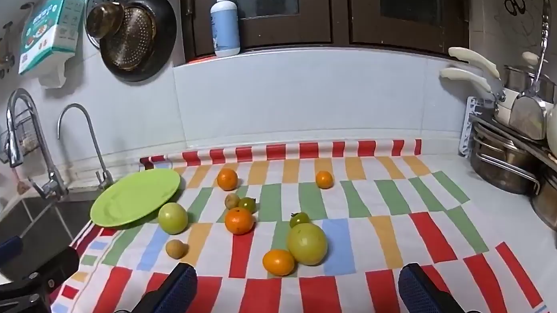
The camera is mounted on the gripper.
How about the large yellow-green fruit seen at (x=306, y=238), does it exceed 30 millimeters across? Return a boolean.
true
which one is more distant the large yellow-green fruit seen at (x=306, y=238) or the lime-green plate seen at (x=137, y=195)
the lime-green plate
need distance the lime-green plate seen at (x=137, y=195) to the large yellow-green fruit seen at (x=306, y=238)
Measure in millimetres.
406 millimeters
